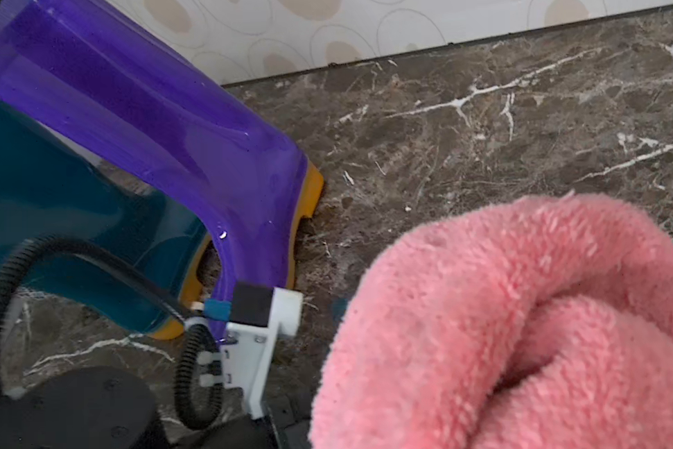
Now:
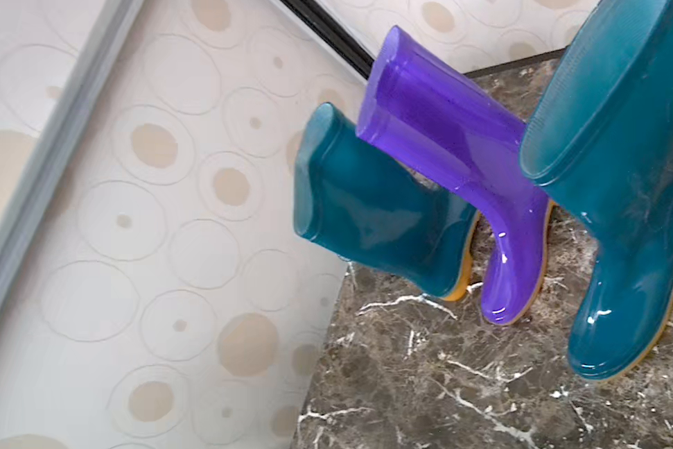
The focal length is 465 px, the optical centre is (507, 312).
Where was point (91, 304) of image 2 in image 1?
out of view
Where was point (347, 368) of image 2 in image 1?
out of view
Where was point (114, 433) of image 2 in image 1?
out of view
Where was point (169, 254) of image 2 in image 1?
out of view
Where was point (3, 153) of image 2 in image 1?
out of view
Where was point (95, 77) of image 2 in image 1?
out of view
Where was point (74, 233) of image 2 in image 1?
out of view
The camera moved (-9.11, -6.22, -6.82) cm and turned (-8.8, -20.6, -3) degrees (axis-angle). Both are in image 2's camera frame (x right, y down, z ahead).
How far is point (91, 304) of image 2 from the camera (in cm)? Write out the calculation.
Same point in image 1: out of view, so can't triangulate
Estimated depth ≈ 63.7 cm
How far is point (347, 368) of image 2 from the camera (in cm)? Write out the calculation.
Same point in image 1: out of view, so can't triangulate
Estimated depth ≈ 80.0 cm
